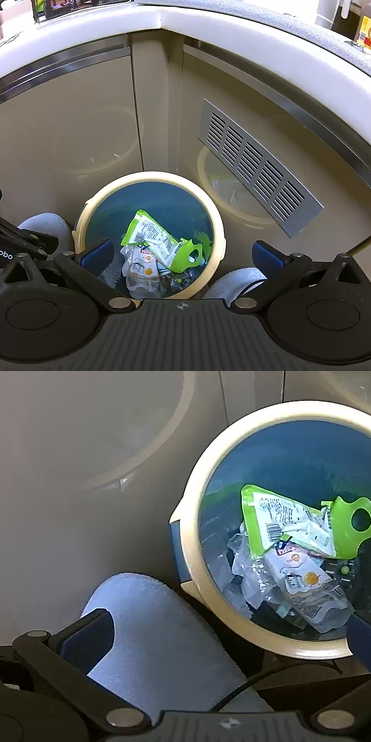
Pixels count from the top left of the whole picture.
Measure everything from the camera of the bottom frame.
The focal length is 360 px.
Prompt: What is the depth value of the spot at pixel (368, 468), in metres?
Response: 0.412 metres

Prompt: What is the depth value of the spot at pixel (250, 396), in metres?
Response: 0.463 metres

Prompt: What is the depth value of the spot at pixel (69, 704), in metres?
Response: 0.071 metres

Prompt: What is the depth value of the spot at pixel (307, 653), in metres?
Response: 0.348 metres

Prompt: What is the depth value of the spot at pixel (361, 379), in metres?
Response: 0.321 metres

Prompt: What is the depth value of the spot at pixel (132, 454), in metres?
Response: 0.329 metres

